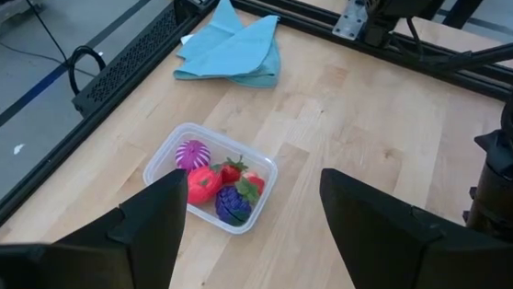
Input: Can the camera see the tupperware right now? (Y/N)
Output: Y
